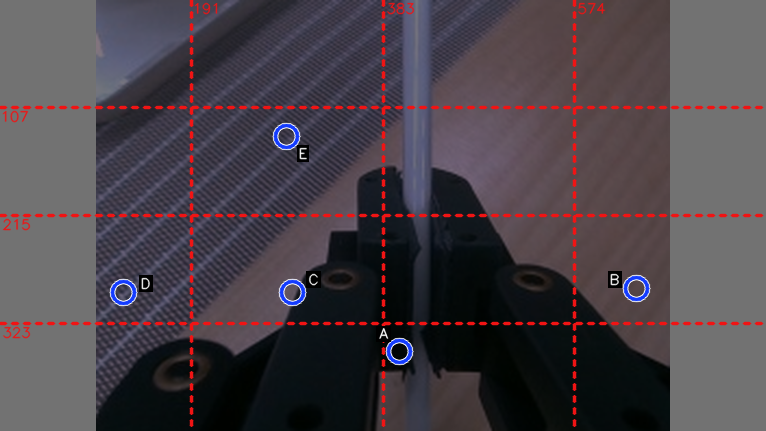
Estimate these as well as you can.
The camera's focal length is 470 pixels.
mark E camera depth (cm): 19
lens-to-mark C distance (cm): 16
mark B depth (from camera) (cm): 16
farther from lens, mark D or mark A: mark D
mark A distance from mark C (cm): 8
